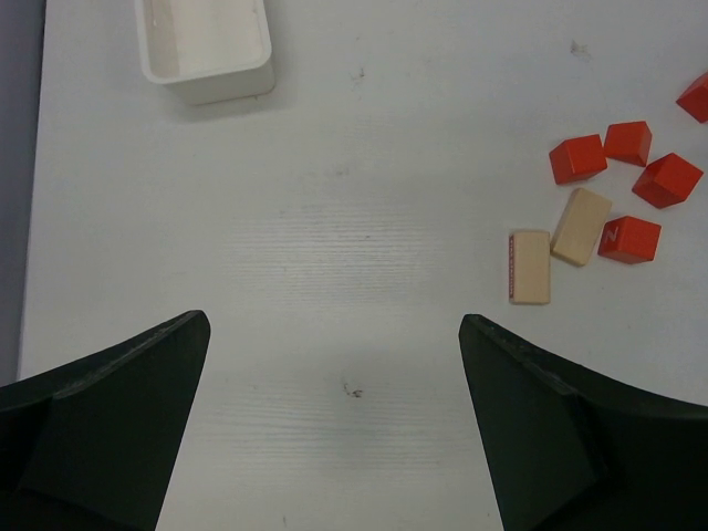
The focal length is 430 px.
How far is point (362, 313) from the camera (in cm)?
36.3
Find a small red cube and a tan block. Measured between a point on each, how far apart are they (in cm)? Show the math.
Small red cube: pixel (631, 238), depth ≈ 33.6 cm
Tan block: pixel (579, 231), depth ≈ 35.3 cm
Difference in the image plane ≈ 3.3 cm
Depth difference = 35.3 − 33.6 = 1.7 cm
Distance = √(difference in the image plane² + depth difference²) = √(3.3² + 1.7²) = 3.7 cm
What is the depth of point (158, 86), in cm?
38.7
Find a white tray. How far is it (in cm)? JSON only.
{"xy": [205, 49], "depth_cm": 39.0}
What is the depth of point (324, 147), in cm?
37.8
